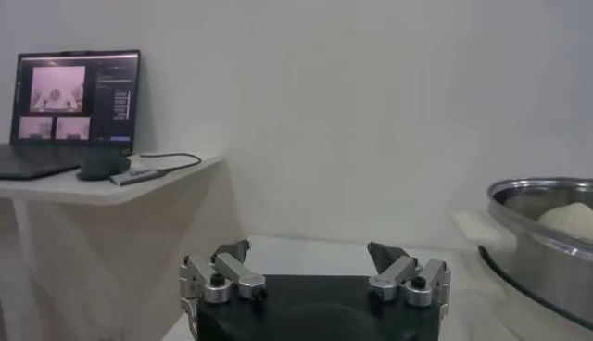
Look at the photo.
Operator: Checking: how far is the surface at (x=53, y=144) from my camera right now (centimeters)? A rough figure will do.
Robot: approx. 78 cm
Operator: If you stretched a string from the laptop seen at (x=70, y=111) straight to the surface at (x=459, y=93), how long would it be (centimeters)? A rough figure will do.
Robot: approx. 93 cm
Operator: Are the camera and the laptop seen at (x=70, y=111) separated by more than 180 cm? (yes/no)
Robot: no
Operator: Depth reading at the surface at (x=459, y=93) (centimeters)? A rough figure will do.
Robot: approx. 63 cm
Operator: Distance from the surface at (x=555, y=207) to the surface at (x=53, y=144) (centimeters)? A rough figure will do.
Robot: approx. 106 cm
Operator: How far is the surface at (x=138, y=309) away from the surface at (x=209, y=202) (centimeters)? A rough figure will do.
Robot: approx. 43 cm
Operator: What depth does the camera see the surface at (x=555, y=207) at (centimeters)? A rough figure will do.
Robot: approx. 42 cm
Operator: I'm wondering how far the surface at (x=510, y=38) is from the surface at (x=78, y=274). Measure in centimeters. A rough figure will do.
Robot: approx. 128 cm
